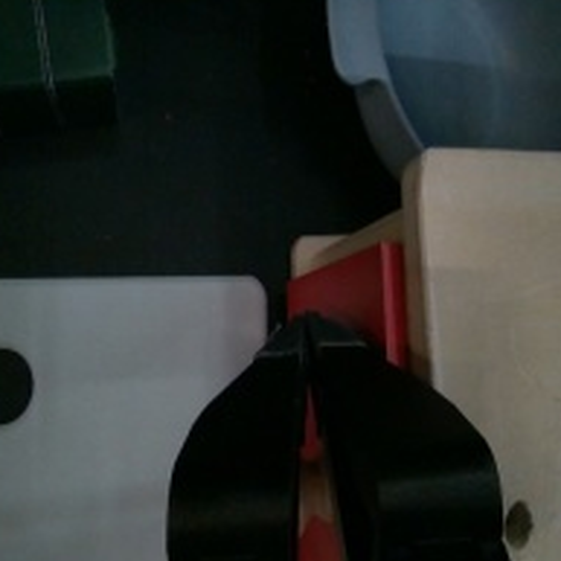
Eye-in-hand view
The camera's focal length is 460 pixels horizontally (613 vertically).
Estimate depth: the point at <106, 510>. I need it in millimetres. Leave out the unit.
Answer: 177
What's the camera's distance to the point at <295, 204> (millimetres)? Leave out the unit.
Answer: 208
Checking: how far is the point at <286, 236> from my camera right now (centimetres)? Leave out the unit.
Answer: 20.5
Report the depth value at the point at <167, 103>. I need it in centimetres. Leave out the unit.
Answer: 19.6
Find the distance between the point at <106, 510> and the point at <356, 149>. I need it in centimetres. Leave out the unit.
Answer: 16.1
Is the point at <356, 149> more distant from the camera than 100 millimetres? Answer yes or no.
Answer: yes
